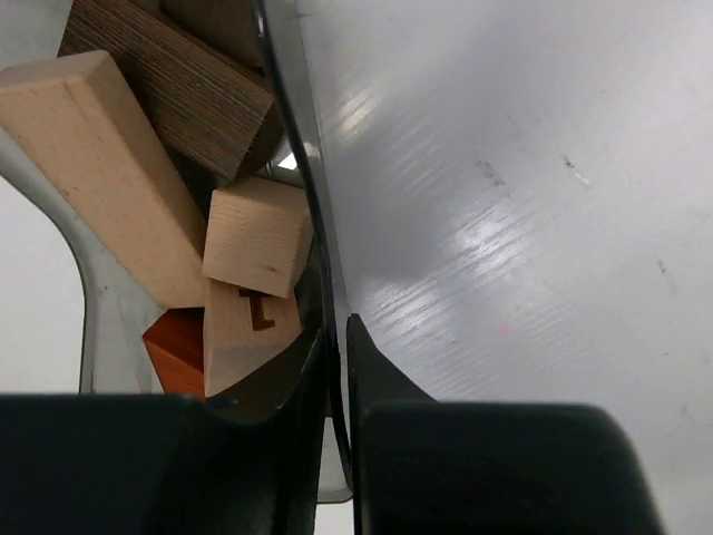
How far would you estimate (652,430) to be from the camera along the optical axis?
0.190 metres

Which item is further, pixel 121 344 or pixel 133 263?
pixel 121 344

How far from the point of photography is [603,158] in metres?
0.149

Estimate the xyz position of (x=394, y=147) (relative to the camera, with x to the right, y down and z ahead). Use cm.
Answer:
(1.4, -4.3, 15.4)

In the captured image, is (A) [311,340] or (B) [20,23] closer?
(A) [311,340]

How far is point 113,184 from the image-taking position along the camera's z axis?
0.129 metres

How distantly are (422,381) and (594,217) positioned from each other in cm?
9.5

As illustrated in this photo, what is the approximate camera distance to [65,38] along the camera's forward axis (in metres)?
0.129

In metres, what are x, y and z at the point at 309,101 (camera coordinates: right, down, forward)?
(-0.016, -0.058, 0.149)

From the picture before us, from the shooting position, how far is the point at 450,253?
6.58 inches

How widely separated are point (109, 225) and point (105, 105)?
0.042m

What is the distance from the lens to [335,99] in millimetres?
149

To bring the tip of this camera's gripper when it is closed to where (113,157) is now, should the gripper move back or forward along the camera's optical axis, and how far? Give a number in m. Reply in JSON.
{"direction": "back", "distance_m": 0.027}

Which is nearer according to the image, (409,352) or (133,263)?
(133,263)

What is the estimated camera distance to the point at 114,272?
7.24 inches

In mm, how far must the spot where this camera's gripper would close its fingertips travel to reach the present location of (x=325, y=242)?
31

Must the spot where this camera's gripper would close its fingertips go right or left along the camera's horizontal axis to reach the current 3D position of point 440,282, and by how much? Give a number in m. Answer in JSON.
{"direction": "right", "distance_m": 0.040}

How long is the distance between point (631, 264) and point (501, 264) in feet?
0.157

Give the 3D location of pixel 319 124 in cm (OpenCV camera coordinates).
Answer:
(-1.3, -5.1, 15.3)

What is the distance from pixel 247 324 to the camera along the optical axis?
14.4 cm

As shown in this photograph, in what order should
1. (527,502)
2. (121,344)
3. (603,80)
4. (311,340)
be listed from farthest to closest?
(121,344) > (603,80) > (311,340) > (527,502)

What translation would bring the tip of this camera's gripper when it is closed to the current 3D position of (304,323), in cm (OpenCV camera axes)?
(-1.4, 0.3, 2.3)

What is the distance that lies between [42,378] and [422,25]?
228mm

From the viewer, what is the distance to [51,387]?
0.210m

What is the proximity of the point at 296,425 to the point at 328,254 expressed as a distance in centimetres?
9.9

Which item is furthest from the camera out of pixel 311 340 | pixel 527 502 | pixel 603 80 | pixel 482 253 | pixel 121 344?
pixel 121 344

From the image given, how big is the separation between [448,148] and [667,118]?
72 millimetres
